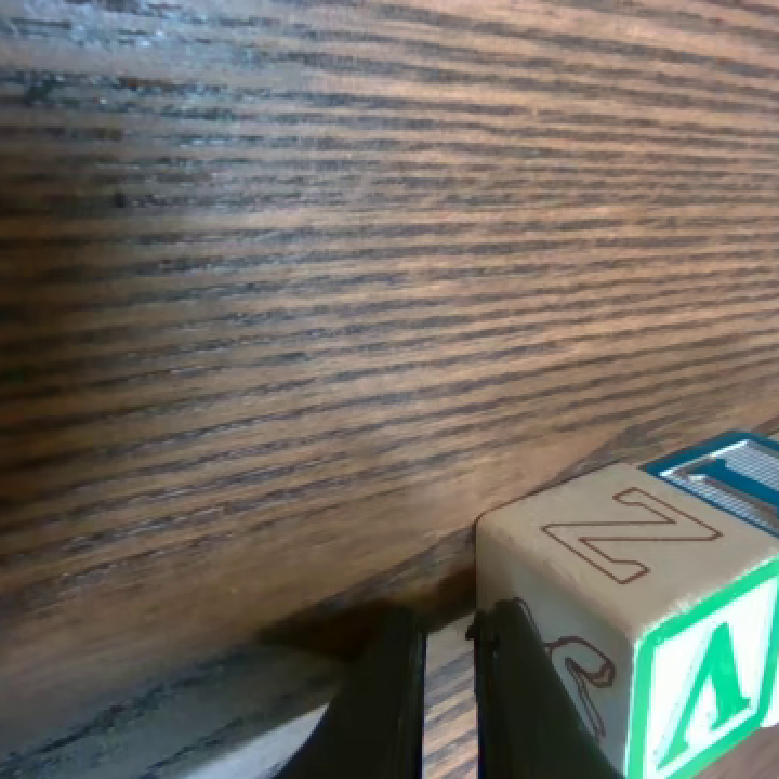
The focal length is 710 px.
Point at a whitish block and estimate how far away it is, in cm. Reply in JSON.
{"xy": [648, 576], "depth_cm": 8.5}
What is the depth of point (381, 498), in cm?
8.9
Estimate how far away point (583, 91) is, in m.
0.09
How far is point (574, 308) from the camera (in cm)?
9.8
